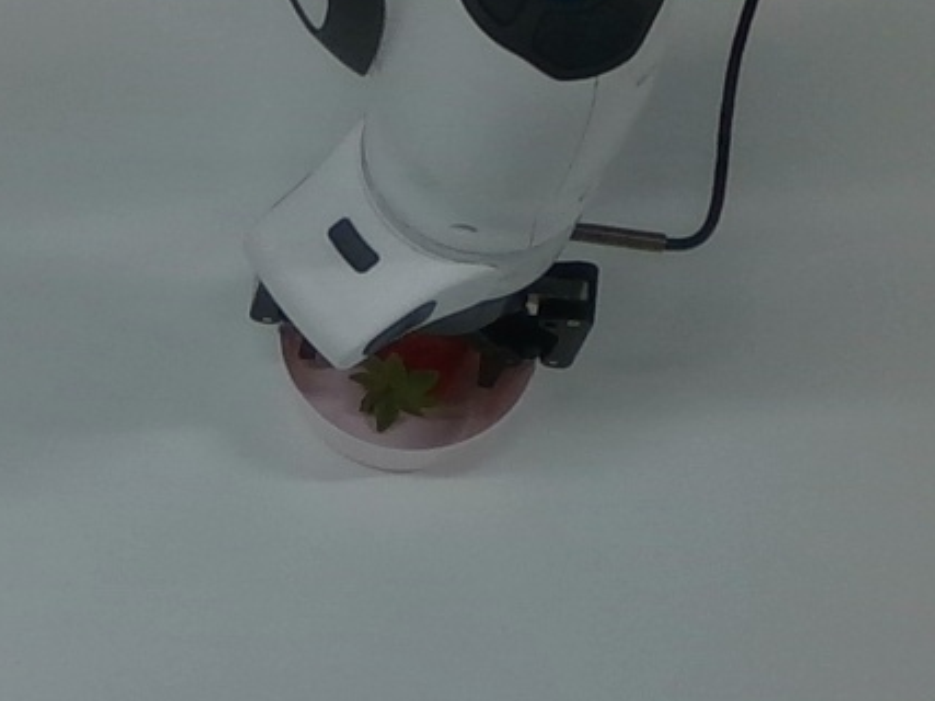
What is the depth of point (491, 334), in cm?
84.5
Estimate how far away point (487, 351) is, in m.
0.85
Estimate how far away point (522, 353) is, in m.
0.87
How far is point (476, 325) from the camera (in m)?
0.79
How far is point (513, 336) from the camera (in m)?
0.87
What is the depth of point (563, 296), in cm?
82.2
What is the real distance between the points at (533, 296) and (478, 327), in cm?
4.6
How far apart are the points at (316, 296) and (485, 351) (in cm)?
16.4
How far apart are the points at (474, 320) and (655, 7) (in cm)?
20.7
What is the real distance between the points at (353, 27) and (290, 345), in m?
0.27
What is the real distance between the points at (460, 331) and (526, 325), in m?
0.10
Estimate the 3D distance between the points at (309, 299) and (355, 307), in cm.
1.7
